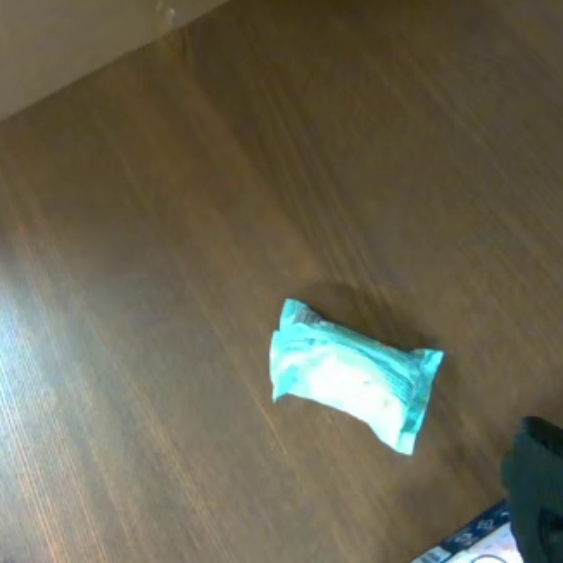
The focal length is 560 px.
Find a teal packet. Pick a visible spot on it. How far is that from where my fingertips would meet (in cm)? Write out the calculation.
Where the fingertips would meet: at (228, 452), depth ≈ 9.5 cm
Teal packet: at (339, 370), depth ≈ 39.0 cm
Forward = object depth - fingertip depth = 39.0 - 9.5 = 29.5 cm
Right of the fingertips ≈ 7.4 cm
Down from the fingertips ≈ 4.7 cm
Straight-line distance = √(forward² + right² + down²) = √(29.5² + 7.4² + 4.7²) = 30.8 cm
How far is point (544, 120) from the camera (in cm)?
48.0
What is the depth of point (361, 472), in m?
0.40
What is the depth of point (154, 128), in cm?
51.9
